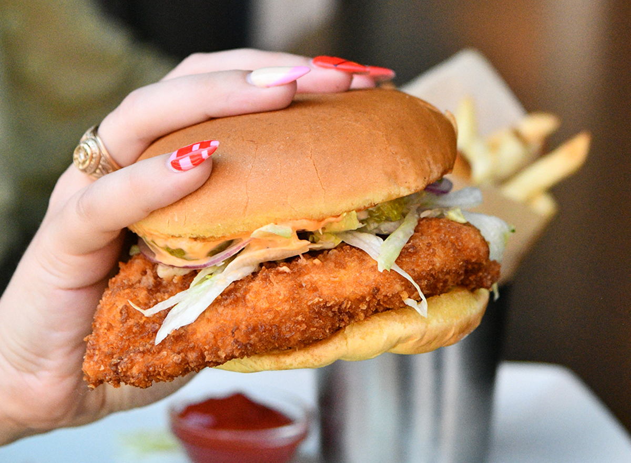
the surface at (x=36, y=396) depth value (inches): 14
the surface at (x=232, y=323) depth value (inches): 11
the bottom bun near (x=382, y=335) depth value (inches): 11
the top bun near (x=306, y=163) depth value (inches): 11
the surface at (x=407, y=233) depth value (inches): 12
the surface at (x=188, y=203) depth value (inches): 11
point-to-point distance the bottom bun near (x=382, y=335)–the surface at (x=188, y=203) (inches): 3
